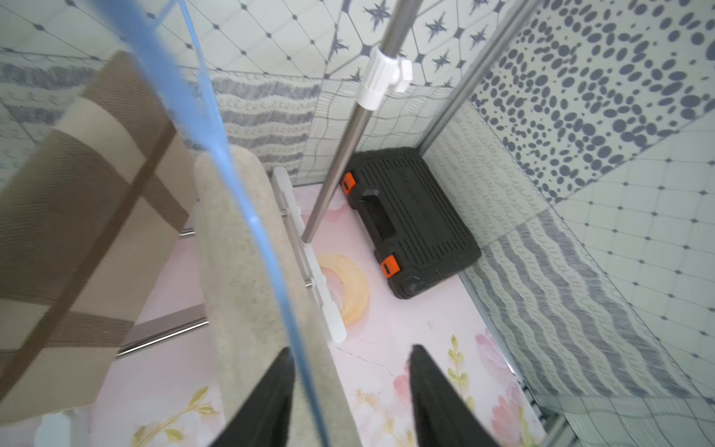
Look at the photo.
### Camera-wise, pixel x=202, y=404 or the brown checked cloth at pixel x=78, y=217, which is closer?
The brown checked cloth at pixel x=78, y=217.

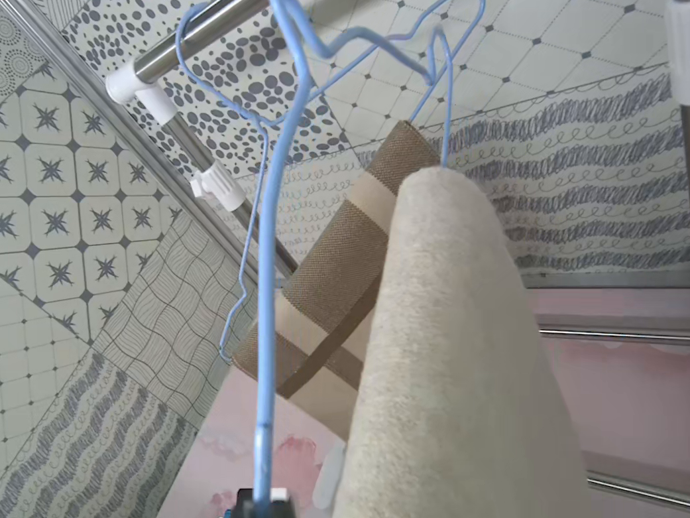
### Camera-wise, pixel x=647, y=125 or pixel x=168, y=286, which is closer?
Pixel x=647, y=125.

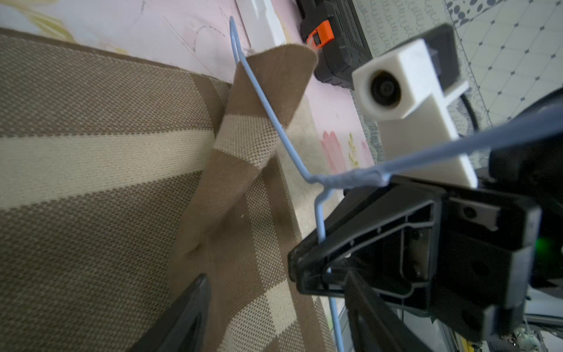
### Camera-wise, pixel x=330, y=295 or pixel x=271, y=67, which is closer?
Pixel x=330, y=295.

